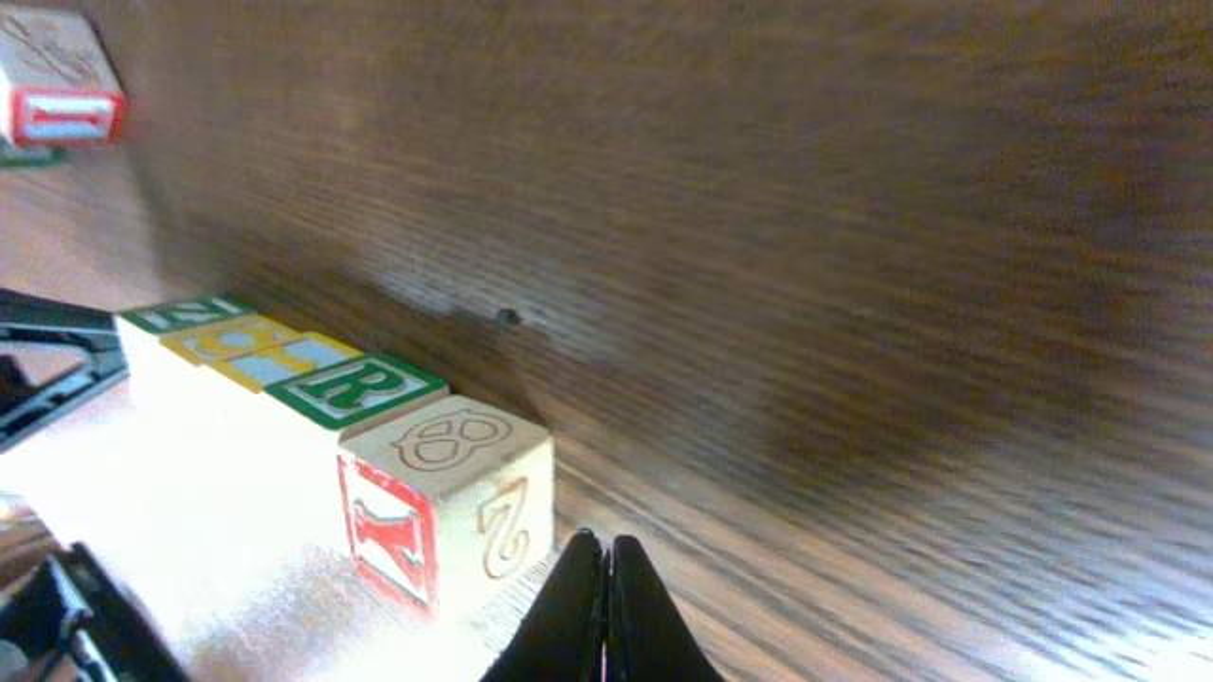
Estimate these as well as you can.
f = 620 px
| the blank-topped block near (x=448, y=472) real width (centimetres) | 4 |
